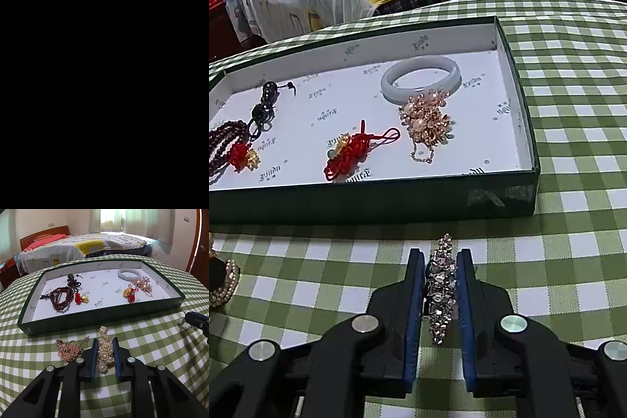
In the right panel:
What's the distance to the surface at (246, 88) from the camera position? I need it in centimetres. 35.5 centimetres
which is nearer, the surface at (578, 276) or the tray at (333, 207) the surface at (578, 276)
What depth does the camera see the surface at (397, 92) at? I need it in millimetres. 255 millimetres
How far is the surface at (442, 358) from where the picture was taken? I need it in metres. 0.136 metres
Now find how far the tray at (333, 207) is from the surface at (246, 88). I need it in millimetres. 282 millimetres
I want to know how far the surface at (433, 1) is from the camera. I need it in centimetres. 56.6 centimetres
